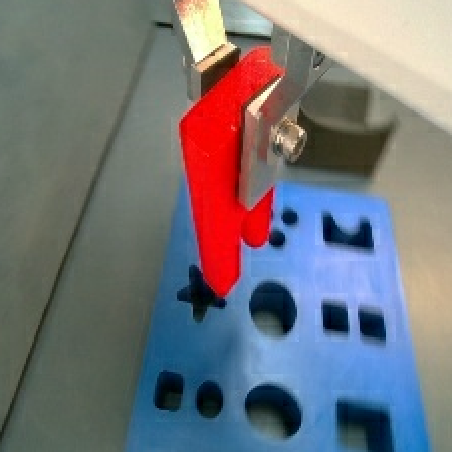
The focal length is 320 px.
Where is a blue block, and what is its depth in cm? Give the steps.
Pixel: (334, 366)
Opposite edges: (149, 334), (408, 334)
Size in the image = 408 − 149 = 259 px
Physical size ≈ 23.0 cm
Distance = focal length × physical size / size in the image = 320 × 23.0 / 259 = 28.4 cm
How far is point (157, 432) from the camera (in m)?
0.242
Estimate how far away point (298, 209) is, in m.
0.338
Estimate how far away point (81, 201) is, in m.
0.391
